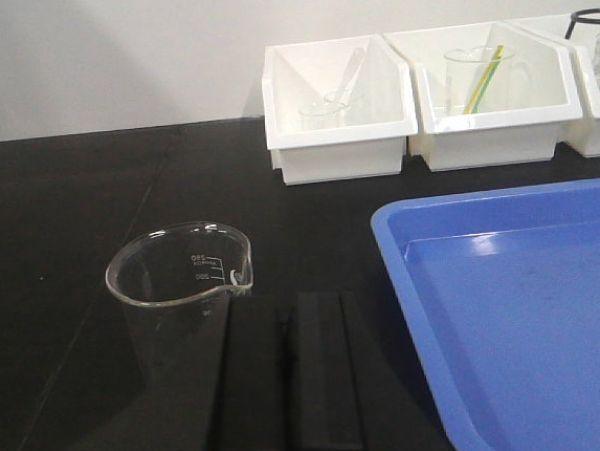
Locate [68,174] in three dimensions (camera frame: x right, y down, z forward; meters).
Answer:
(-0.298, -0.065, 0.659)

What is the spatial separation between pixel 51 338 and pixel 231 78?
49.4 centimetres

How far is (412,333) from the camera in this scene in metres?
0.31

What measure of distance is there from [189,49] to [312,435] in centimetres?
74.7

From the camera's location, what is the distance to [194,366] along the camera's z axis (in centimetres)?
8.7

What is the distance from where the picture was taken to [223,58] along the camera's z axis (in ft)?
2.46

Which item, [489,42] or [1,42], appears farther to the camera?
[1,42]

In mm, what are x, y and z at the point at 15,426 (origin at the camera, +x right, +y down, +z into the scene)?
(-174, 122, 319)

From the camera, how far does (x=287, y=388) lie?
8.5 cm

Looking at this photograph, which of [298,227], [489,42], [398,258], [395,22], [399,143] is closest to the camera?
[398,258]

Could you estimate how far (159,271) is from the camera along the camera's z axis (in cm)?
30.8

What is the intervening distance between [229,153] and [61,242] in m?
0.24

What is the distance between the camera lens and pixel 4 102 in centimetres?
77.6

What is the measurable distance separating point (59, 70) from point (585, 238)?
714mm

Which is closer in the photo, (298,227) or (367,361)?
(367,361)

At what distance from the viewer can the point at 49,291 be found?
17.27 inches

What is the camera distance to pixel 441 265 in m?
0.41

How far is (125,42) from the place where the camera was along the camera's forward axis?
0.74 m

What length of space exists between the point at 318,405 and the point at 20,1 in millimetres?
815

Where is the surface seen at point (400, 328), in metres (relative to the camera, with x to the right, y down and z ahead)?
(0.068, 0.070, 0.357)

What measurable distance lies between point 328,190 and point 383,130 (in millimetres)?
85

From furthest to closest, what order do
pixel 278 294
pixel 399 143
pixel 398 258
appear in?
pixel 399 143 > pixel 278 294 > pixel 398 258
